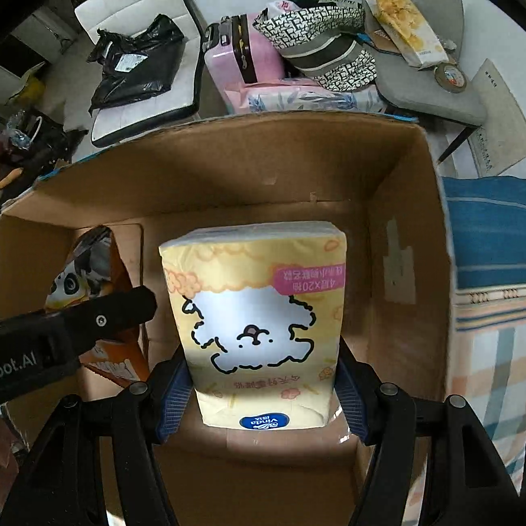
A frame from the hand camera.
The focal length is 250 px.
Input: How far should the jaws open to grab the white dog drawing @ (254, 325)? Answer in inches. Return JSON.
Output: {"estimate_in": 1.8}
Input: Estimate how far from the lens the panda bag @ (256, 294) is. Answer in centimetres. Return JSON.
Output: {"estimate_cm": 8.3}
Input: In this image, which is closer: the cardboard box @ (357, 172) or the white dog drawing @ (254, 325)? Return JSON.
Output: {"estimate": "white dog drawing"}
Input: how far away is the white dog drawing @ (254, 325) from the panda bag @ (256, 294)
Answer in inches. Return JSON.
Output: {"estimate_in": 0.5}
